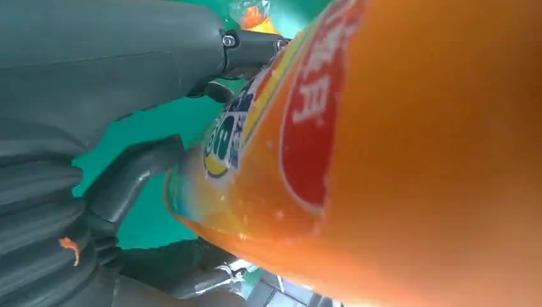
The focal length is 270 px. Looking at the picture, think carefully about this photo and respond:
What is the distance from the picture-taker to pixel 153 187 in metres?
0.39

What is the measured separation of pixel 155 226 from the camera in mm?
400

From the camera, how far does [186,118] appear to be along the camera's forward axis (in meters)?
0.40
